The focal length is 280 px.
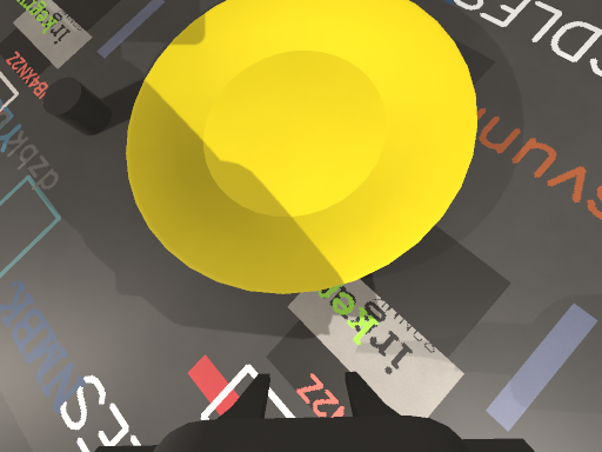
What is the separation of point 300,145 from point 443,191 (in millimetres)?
93

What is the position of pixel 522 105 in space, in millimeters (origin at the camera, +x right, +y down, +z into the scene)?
(140, -76, 176)

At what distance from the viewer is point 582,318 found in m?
0.145

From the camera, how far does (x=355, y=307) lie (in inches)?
6.40

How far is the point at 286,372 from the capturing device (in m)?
0.160

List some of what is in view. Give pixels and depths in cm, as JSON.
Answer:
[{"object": "cap", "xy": [77, 106], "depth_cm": 19.8}, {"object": "plate", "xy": [301, 140], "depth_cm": 18.9}]

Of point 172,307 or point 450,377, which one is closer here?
point 450,377

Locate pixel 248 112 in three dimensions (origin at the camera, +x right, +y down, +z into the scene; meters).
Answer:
(-0.038, -0.082, 0.201)

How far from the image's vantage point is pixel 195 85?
8.14 inches

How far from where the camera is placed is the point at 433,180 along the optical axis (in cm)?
15.7

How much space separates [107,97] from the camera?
230mm

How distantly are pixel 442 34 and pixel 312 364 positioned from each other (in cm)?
21.4

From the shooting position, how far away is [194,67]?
0.680ft

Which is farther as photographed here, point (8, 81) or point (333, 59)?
point (8, 81)

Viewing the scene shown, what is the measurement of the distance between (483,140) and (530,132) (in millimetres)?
27

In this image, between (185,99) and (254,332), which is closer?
(254,332)

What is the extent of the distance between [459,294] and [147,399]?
0.632 feet

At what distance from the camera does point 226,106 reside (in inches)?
8.08
